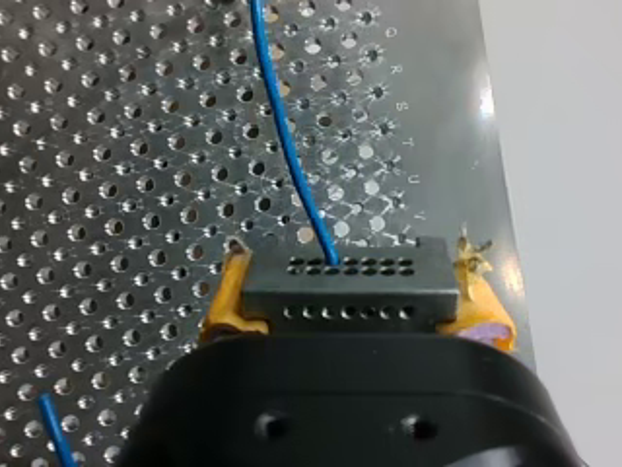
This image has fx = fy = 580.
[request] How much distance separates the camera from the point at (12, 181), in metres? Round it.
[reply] The point at (12, 181) sits about 0.34 metres away.
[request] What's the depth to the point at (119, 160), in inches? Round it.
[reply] Close to 13 inches.
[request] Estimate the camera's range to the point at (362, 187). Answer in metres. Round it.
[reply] 0.33 metres or so.
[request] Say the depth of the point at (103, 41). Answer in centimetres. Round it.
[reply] About 35 centimetres.
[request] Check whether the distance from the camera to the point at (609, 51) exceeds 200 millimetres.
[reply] yes
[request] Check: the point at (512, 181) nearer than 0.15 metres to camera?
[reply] no
